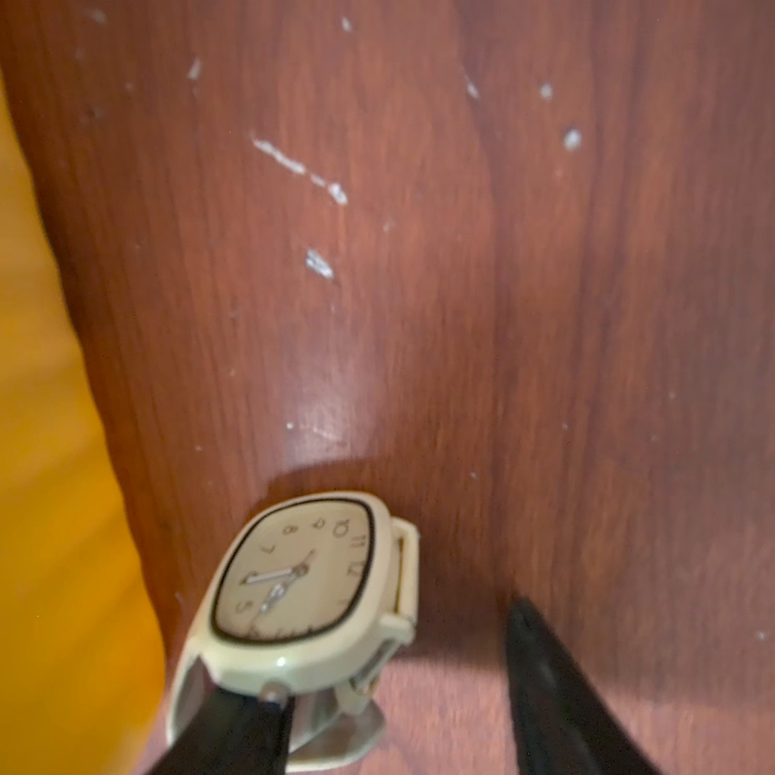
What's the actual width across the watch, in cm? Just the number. 3.4
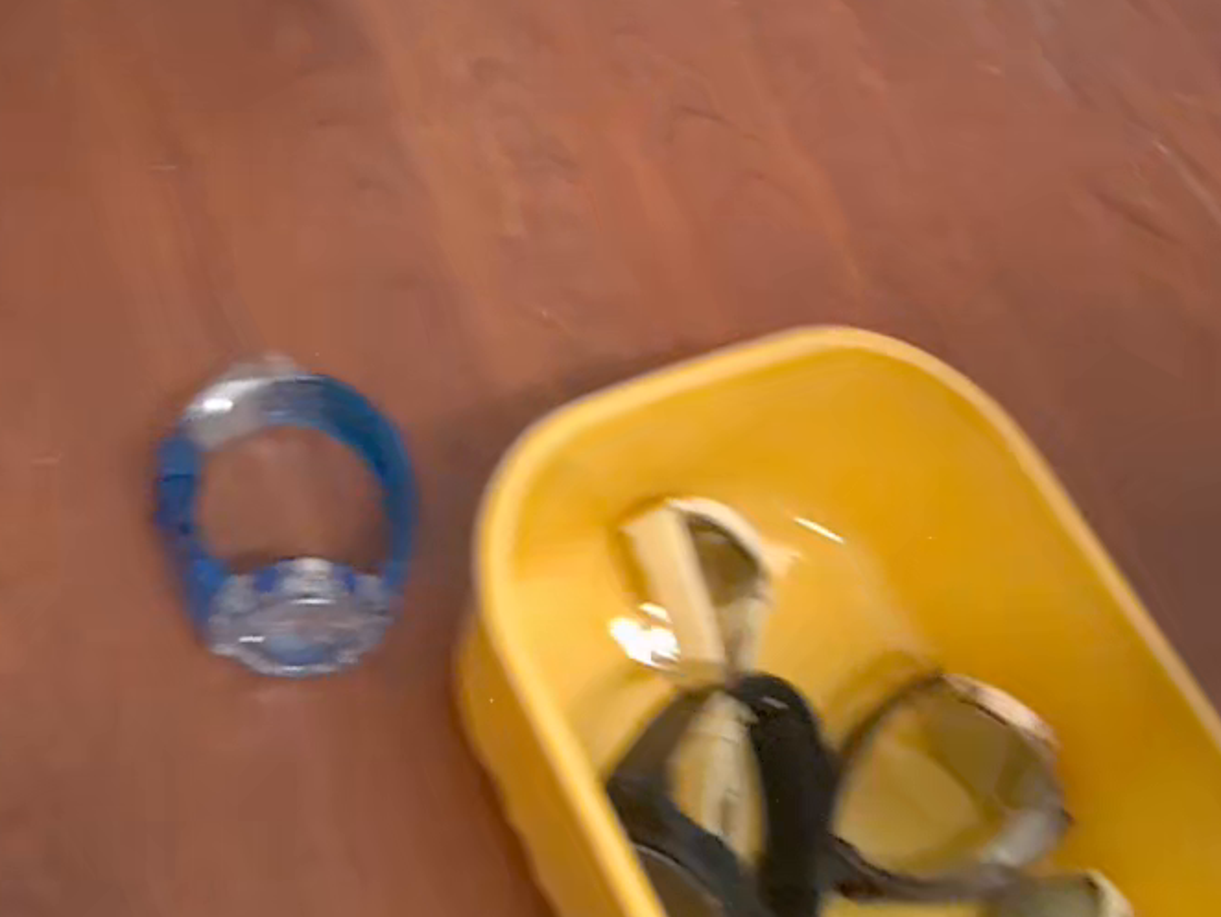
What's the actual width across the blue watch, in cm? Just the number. 6.9
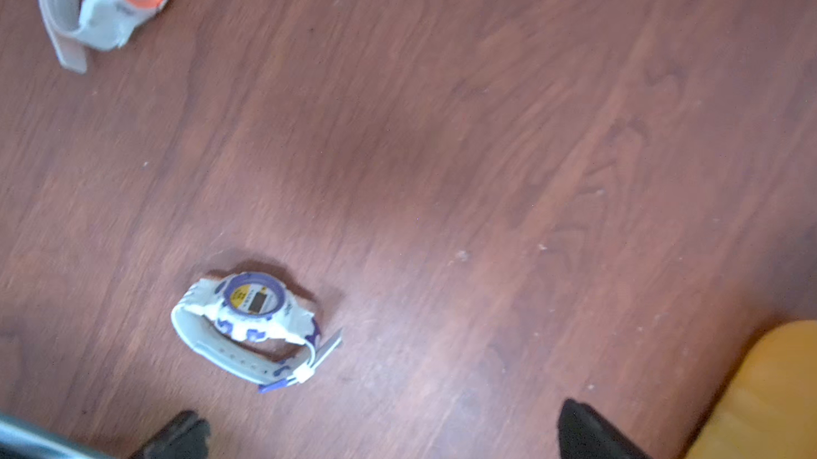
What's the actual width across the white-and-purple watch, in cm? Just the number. 6.5
